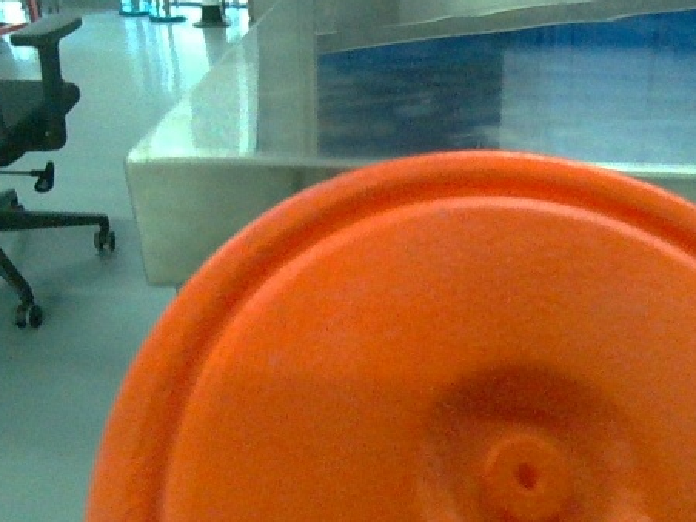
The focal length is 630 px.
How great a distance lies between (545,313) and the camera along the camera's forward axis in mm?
68

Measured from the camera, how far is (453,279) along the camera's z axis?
0.230ft

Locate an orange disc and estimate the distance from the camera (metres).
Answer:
(485, 410), 0.069 metres

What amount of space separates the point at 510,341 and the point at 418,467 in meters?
0.017

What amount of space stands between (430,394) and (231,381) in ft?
0.072

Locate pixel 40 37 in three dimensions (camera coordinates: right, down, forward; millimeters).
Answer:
(-657, -479, 1342)

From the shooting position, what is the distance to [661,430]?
0.065 metres

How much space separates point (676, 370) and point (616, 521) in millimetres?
17

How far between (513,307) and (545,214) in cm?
1.2

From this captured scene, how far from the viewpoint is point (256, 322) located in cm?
7.0

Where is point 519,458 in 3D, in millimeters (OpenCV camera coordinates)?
(19, 22, 67)

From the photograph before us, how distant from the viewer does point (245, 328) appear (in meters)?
0.070

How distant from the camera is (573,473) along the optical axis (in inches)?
2.64

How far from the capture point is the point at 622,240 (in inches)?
2.71

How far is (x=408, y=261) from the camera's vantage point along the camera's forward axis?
0.234 feet
